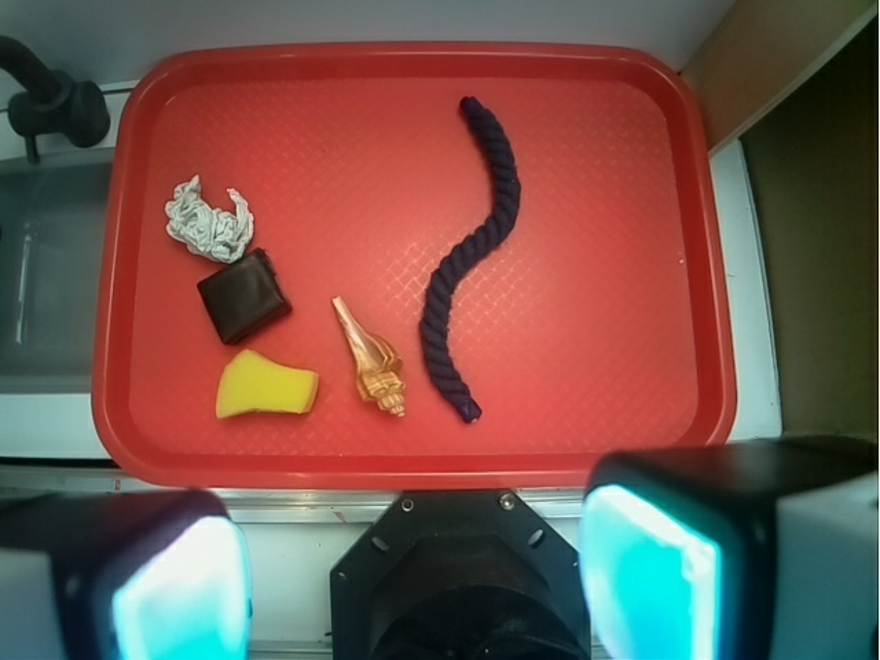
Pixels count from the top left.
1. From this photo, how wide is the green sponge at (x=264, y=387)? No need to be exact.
About 3 centimetres.
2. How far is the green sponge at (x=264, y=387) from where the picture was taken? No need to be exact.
Its depth is about 26 centimetres.
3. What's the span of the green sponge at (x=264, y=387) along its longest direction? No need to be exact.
Best guess, 6 centimetres.
